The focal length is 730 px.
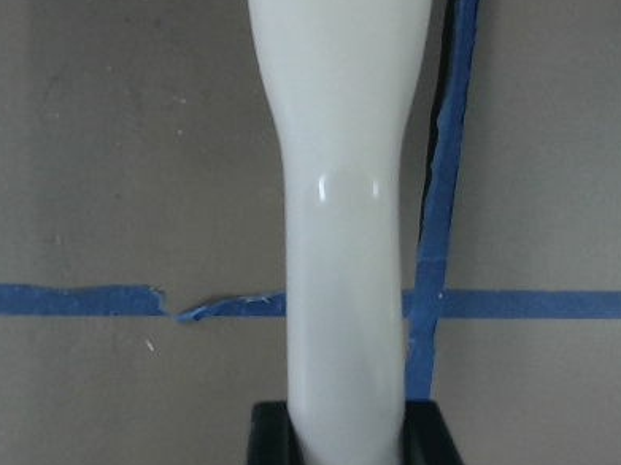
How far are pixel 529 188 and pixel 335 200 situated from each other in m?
0.111

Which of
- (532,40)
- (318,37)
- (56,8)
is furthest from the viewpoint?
(532,40)

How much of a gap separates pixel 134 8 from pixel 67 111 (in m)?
0.034

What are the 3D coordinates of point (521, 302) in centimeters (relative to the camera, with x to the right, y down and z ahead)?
(6.8, 2.2, 24.2)

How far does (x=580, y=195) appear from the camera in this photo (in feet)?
0.763

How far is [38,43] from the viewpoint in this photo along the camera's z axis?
0.194 m

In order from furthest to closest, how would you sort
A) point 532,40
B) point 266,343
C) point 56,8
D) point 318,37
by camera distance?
1. point 266,343
2. point 532,40
3. point 56,8
4. point 318,37

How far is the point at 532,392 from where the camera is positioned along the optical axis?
254 mm

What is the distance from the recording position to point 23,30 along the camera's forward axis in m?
0.193

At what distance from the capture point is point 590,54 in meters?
0.218

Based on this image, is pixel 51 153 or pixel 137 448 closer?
pixel 51 153

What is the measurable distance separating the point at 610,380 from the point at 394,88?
16.5 centimetres

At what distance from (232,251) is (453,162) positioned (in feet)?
0.235

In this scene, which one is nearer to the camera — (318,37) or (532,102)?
(318,37)

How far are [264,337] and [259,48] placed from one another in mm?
114

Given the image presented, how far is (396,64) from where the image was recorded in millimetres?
140

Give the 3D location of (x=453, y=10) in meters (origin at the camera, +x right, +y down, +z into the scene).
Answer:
(0.041, -0.063, 0.206)

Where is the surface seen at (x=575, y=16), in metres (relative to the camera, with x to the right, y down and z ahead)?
(0.078, -0.063, 0.213)

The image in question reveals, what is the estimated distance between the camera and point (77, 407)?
23.1 centimetres

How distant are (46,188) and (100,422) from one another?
0.078 meters

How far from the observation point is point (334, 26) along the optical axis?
13.6 centimetres

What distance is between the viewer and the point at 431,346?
242 millimetres
